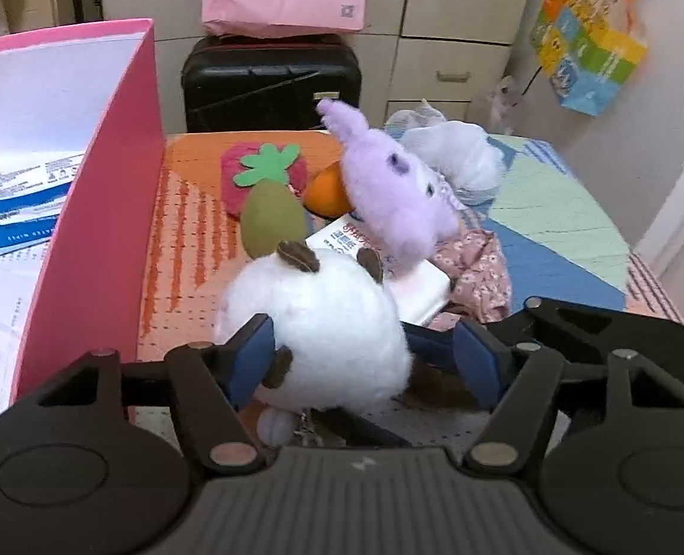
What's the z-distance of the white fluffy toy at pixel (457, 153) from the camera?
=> 11.1in.
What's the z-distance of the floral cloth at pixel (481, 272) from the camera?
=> 9.0in.
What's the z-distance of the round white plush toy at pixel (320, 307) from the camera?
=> 6.1in.
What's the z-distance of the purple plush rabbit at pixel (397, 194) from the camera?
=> 8.5in.
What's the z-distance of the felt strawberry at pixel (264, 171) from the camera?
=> 10.7in.
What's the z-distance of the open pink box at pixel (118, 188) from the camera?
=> 7.6in.
